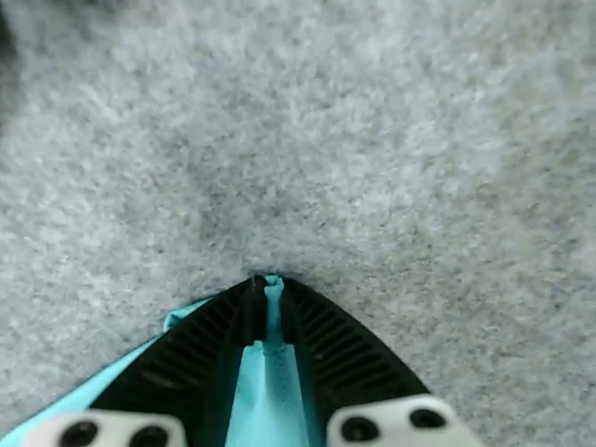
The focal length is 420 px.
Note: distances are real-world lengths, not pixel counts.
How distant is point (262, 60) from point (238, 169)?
0.029m

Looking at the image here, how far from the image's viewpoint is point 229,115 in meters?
0.105

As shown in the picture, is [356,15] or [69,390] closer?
[356,15]

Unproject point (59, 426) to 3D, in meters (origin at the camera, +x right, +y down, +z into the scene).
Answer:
(-0.039, 0.035, 0.072)

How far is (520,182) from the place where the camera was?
112mm

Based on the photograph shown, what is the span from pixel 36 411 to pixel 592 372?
0.213 metres

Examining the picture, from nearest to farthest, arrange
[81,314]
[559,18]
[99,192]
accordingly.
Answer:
[559,18] → [99,192] → [81,314]

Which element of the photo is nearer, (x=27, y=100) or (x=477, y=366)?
(x=27, y=100)

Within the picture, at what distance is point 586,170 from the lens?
4.34 inches

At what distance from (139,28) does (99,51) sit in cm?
1.2

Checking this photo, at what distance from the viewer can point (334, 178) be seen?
11.3 centimetres

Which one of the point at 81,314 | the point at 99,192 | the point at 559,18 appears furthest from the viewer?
the point at 81,314

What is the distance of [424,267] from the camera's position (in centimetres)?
12.7

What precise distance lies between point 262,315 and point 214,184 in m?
0.039

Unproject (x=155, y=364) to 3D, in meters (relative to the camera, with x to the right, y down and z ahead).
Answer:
(-0.028, 0.032, 0.092)

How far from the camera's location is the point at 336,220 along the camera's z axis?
0.120m

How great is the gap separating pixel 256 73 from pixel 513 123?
6.4cm

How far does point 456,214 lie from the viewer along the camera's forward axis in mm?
117

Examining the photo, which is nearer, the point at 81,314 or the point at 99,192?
the point at 99,192

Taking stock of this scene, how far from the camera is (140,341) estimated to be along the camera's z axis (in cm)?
15.0

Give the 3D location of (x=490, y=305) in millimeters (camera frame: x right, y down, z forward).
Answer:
(63, 28, 133)

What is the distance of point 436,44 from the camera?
9.6cm

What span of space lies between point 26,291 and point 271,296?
83 millimetres
